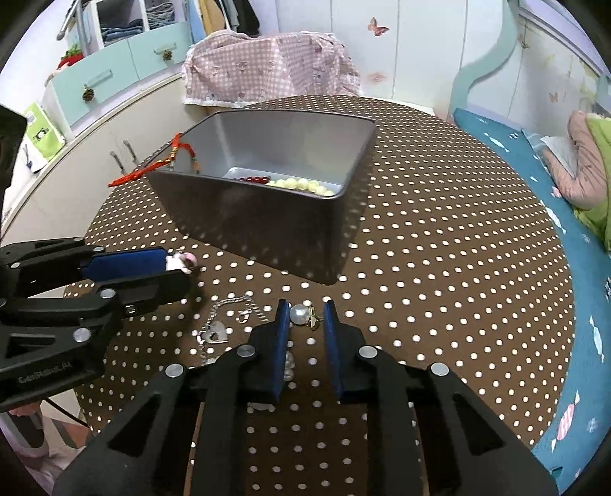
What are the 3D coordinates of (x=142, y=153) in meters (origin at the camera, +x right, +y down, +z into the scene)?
(-0.659, -0.383, 0.731)

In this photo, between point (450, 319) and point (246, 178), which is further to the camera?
point (246, 178)

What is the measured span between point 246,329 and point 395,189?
0.540 feet

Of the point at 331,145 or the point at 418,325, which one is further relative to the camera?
the point at 331,145

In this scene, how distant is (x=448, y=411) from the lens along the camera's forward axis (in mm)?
44

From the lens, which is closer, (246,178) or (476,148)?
(246,178)

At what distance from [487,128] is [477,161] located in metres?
1.17

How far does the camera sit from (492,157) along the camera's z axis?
0.23 m

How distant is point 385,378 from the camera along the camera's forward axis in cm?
6.1

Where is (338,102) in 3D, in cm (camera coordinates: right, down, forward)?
(5.7, -25.0, 34.4)

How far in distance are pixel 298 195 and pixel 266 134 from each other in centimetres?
12.0

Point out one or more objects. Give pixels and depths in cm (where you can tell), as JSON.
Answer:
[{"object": "heart tag", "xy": [216, 330], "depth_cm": 12.8}, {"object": "brown polka-dot cloth", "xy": [439, 248], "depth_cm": 15.3}, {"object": "pearl earring", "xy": [300, 315], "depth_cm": 13.1}, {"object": "bed", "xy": [565, 214]}]

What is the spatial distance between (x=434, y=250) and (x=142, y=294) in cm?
18.0

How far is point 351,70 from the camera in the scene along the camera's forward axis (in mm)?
970

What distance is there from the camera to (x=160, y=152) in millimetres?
142

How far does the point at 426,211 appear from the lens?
175 millimetres

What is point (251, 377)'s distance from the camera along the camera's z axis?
6.6cm

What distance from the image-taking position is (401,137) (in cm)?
25.5
